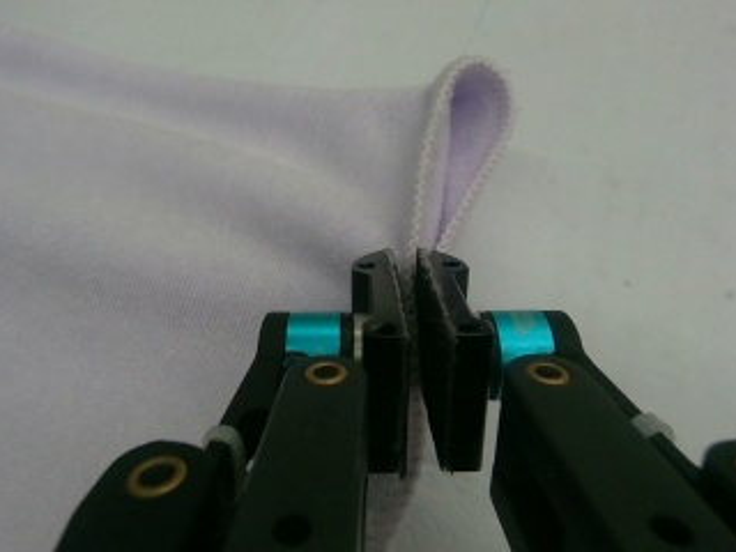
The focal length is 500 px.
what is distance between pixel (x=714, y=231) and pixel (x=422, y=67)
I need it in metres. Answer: Best guess: 0.112 m.
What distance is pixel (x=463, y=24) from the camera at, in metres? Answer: 0.202 m or so.
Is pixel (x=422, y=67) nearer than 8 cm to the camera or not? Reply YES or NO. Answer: NO.
